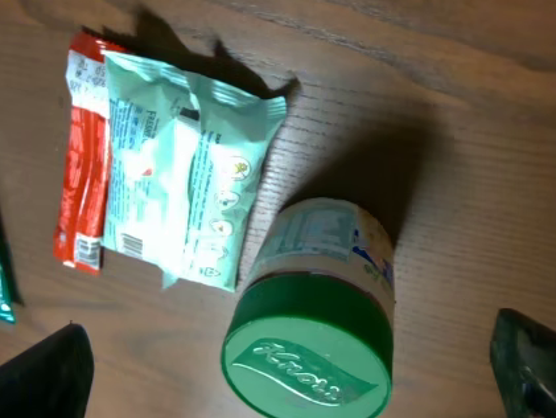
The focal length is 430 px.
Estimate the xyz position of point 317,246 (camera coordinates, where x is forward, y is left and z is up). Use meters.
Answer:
(0.177, -0.016, -0.015)

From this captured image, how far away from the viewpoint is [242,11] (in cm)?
17.8

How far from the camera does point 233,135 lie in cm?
18.2

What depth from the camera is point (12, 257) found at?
0.978 ft

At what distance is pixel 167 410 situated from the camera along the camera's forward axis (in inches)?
14.06

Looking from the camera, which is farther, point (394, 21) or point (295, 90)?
point (295, 90)

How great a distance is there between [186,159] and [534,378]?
0.152m

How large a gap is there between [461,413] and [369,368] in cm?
17.1

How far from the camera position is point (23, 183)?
0.259 metres

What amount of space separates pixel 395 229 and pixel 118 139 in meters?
0.140

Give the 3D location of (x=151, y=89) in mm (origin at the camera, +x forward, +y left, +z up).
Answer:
(185, 55, 52)

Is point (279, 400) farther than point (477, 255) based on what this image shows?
No

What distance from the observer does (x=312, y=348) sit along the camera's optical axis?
15.5 cm

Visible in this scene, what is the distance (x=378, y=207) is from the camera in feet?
0.697

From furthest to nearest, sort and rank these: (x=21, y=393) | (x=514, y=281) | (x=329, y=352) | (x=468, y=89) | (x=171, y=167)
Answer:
(x=514, y=281) → (x=171, y=167) → (x=468, y=89) → (x=329, y=352) → (x=21, y=393)

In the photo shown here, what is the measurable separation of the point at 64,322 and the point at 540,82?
33.7 cm

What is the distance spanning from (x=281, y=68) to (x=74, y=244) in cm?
16.8

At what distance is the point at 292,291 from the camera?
0.516ft

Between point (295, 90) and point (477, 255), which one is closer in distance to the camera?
point (295, 90)

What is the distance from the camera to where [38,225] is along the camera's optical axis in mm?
275

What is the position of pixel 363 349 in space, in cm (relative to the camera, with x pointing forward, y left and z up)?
(14.9, -3.0, -4.9)

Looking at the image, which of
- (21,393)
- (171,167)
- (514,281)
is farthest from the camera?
(514,281)

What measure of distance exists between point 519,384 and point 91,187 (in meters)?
0.215
